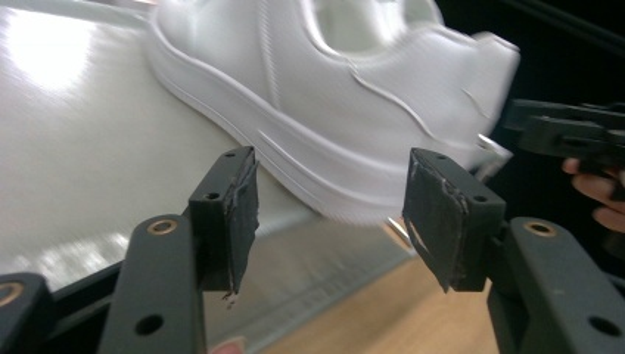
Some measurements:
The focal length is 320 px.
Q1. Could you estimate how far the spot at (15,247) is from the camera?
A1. 28.6cm

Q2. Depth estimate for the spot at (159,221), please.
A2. 7.5cm

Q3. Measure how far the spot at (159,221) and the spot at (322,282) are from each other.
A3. 33.4cm

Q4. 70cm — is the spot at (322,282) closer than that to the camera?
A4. Yes

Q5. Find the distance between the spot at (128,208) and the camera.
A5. 33.4cm

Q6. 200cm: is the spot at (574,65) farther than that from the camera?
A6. No

